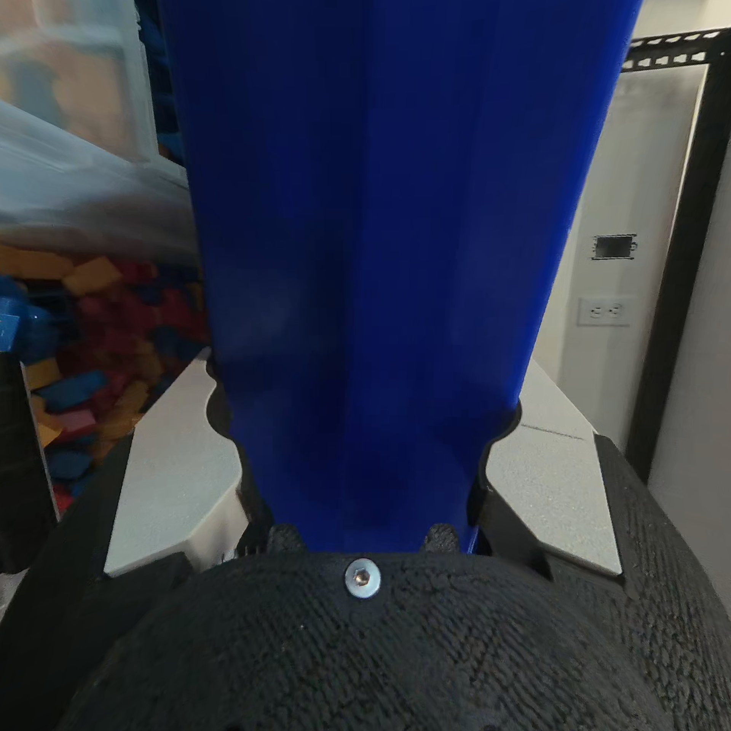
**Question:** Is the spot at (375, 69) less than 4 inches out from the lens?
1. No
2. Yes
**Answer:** 2

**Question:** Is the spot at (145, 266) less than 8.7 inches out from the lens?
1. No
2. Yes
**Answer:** 1

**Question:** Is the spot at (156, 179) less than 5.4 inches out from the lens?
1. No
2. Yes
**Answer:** 1

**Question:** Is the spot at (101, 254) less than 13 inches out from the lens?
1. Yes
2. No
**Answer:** 2

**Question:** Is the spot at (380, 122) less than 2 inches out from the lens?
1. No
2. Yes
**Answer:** 1

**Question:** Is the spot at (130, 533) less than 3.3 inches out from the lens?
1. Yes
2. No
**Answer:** 1

